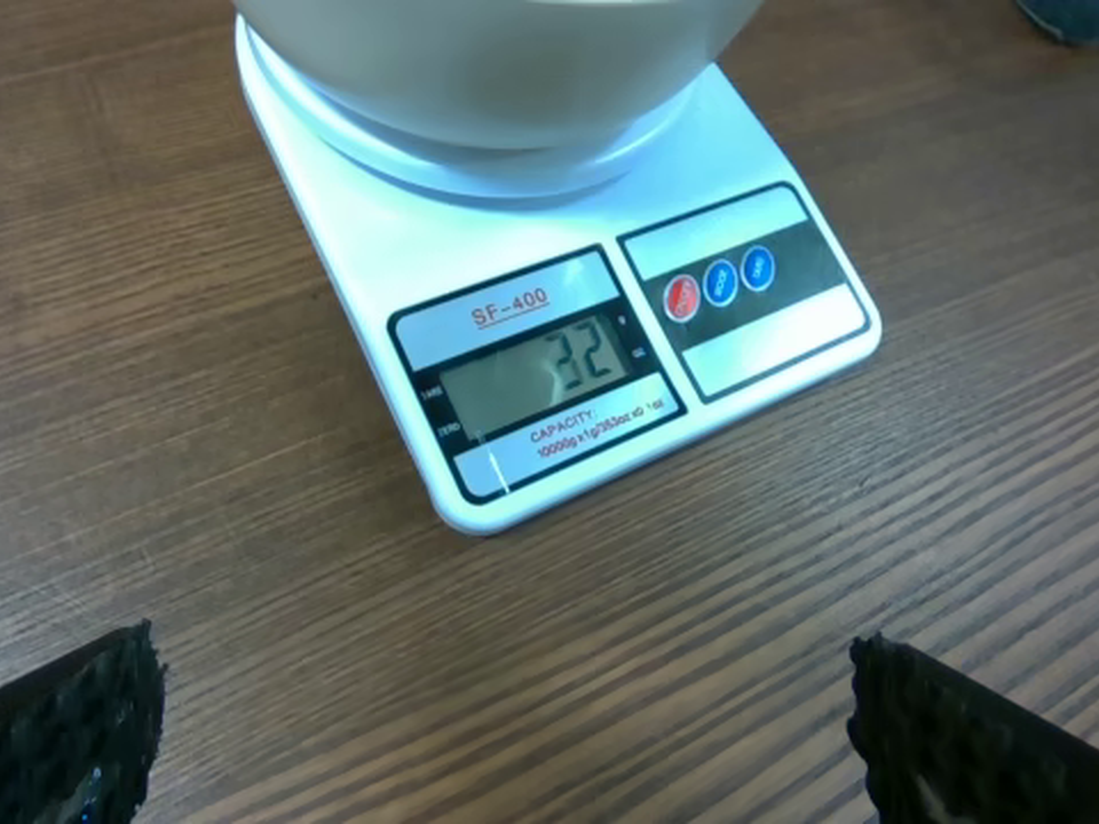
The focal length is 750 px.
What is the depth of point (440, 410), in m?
0.193
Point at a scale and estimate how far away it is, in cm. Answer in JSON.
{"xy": [601, 294], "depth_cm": 21.3}
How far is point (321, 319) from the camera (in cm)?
22.0
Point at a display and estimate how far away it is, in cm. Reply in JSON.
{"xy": [539, 374], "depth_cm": 20.2}
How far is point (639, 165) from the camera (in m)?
0.231
